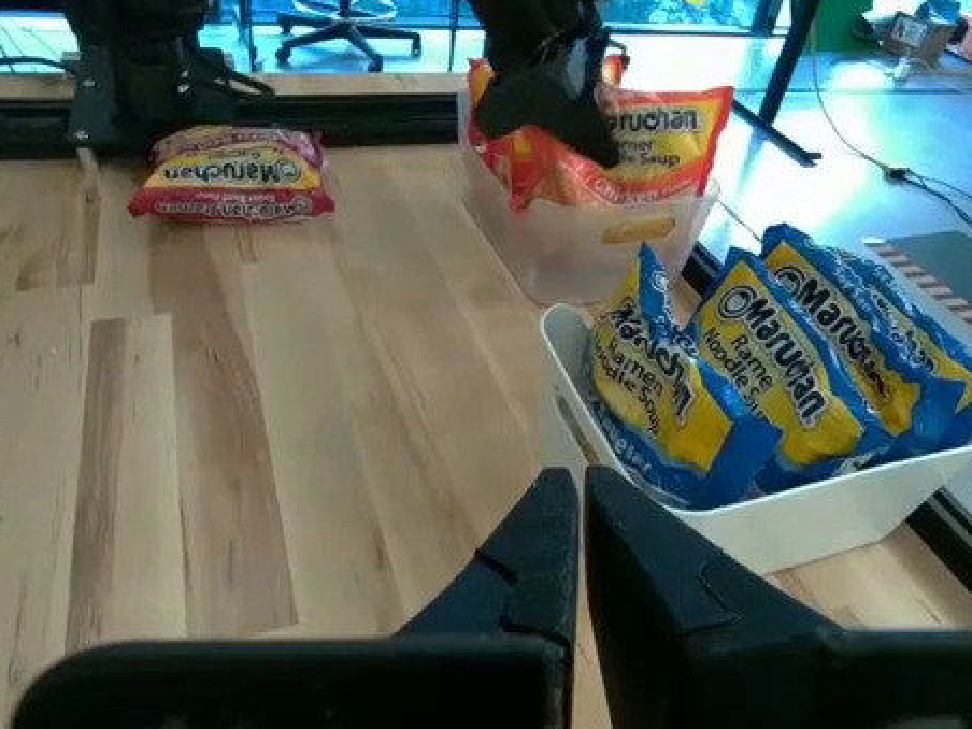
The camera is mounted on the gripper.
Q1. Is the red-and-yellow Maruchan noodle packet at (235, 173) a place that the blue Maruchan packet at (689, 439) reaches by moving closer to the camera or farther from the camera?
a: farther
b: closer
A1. a

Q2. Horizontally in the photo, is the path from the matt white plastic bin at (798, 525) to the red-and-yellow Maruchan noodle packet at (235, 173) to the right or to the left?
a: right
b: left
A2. b

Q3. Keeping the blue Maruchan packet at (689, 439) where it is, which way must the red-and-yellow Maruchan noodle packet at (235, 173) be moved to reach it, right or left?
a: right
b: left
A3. a

